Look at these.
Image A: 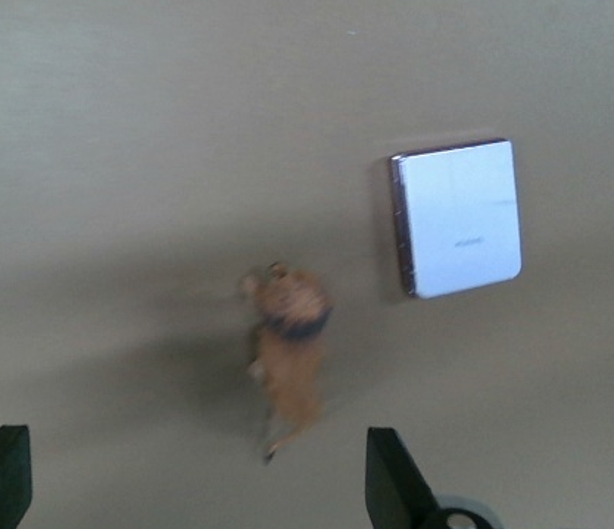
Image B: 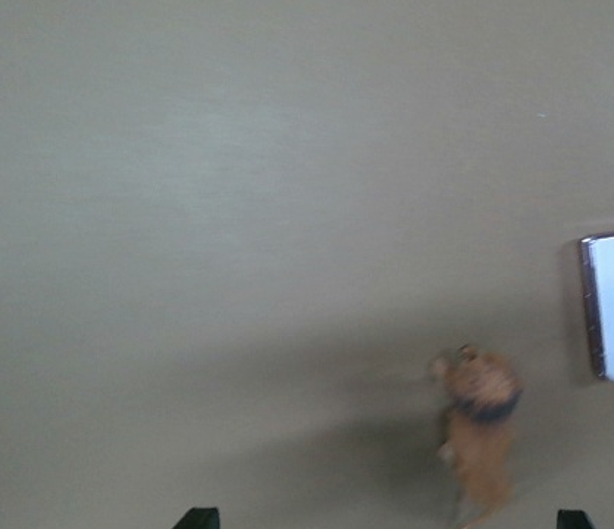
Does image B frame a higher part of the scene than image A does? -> yes
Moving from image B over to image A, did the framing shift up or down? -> down
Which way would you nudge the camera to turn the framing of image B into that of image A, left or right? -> right
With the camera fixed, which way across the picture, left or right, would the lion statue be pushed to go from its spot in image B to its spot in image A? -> left
